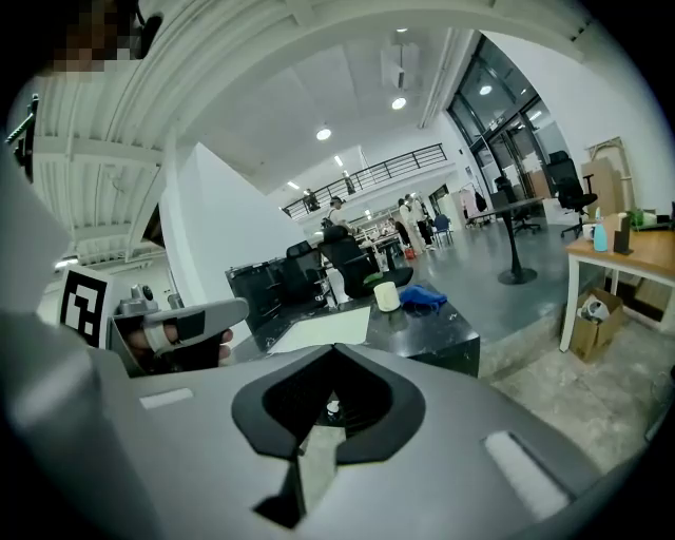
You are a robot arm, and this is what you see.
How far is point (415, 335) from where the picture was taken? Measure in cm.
Somewhere near 39.7 cm.
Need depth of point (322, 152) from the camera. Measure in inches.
Close to 219.0 in.
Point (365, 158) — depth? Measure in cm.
About 566.6 cm.
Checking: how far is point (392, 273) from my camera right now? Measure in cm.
About 146.6 cm.
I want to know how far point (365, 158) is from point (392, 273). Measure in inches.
That's roughly 242.7 in.
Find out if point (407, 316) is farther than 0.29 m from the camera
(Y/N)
Y
